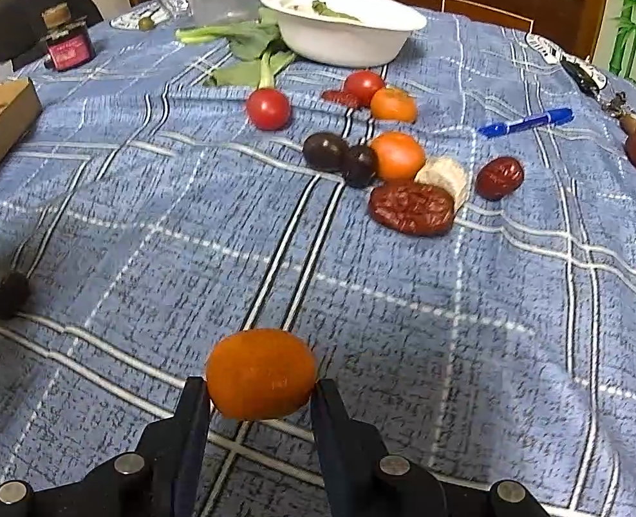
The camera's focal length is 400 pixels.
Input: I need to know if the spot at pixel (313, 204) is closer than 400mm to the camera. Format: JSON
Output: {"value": true}
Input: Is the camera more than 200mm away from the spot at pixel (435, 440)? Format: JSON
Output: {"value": false}
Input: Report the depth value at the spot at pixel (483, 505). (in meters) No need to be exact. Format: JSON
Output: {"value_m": 0.07}
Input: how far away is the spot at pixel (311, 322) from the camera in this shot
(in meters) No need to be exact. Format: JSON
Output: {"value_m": 0.17}
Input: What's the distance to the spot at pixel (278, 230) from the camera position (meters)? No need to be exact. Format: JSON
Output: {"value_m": 0.20}
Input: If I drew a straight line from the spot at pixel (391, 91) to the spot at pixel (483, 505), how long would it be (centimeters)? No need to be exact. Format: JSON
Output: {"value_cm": 25}
